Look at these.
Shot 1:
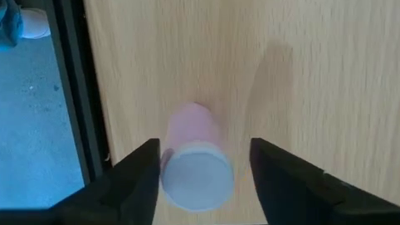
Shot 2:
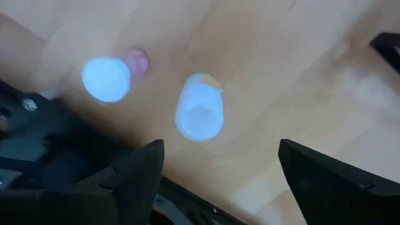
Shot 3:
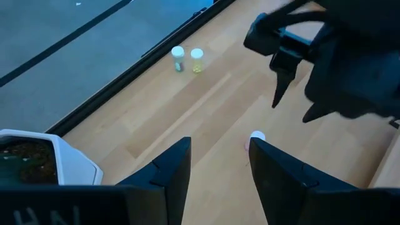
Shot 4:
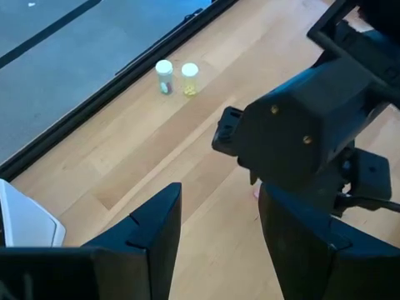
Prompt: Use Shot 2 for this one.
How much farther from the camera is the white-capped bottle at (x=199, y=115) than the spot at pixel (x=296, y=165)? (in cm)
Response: Estimated 4.4 centimetres.

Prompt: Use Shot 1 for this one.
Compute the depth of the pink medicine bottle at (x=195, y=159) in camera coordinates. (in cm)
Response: 9.5 centimetres from the camera.

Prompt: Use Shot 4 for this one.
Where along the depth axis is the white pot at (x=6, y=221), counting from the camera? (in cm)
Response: Close to 25.6 centimetres.

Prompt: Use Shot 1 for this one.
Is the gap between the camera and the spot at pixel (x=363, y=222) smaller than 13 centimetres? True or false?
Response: True

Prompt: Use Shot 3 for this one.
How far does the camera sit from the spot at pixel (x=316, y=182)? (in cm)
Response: Depth: 6.2 centimetres.

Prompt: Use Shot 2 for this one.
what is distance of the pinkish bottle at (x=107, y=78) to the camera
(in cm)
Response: Roughly 12.0 centimetres from the viewpoint.

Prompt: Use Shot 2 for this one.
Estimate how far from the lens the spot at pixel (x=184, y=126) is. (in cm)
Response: 13.3 centimetres or so.

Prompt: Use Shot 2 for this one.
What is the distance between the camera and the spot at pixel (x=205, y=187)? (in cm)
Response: About 24.7 centimetres.

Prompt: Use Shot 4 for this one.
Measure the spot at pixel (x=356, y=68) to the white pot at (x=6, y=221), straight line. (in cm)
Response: I get 32.0 centimetres.

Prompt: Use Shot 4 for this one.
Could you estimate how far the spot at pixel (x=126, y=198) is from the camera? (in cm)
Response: Around 40.8 centimetres.

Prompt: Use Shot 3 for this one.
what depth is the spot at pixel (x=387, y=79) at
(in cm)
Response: I'd estimate 14.1 centimetres.

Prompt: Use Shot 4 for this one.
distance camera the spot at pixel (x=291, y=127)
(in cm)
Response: Estimated at 14.7 centimetres.

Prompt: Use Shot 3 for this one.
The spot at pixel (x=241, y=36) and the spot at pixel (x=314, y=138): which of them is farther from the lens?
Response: It would be the spot at pixel (x=241, y=36).

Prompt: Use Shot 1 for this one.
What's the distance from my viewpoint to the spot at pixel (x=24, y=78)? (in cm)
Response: The depth is 107.0 centimetres.

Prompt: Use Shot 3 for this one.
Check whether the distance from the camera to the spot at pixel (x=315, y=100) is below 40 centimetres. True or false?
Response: True

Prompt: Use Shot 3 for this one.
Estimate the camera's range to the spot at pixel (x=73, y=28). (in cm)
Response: The spot at pixel (x=73, y=28) sits about 162.4 centimetres away.

